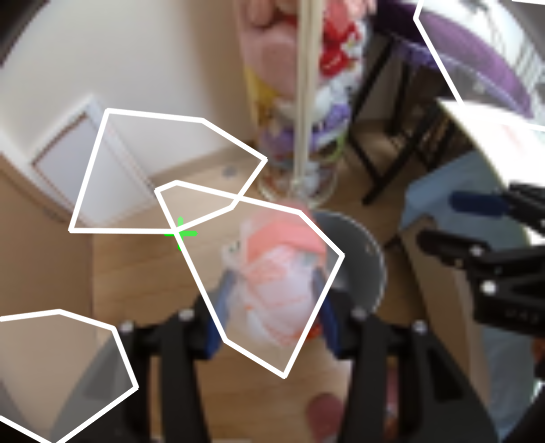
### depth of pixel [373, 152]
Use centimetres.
approximately 79.7 cm

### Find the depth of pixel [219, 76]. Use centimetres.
approximately 47.6 cm

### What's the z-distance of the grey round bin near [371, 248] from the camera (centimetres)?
approximately 36.2 cm

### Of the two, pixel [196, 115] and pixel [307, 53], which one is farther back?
pixel [196, 115]

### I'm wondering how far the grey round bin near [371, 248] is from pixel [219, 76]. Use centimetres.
approximately 58.6 cm

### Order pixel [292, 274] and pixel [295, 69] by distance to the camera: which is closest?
pixel [292, 274]

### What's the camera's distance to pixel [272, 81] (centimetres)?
approximately 32.2 cm

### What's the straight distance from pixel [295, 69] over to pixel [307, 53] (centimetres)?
approximately 3.8 cm

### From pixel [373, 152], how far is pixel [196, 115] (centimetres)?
approximately 71.4 cm

